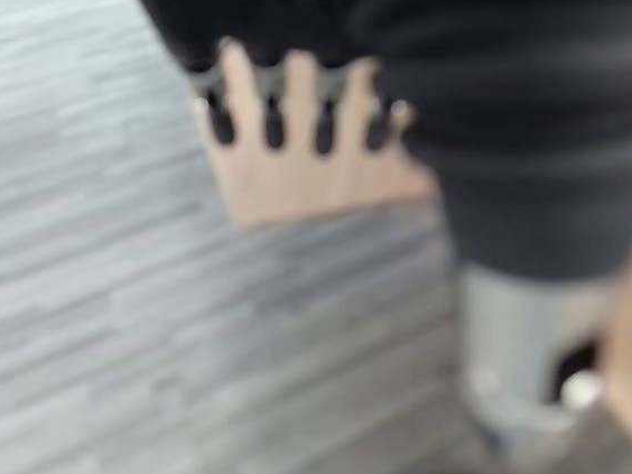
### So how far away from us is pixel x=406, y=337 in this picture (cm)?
52.6 centimeters.

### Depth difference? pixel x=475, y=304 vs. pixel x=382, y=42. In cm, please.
2.4 centimeters.

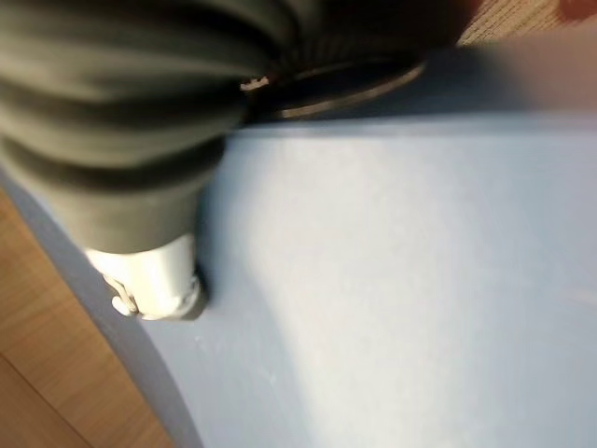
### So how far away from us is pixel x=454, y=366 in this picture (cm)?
6.9 centimeters.

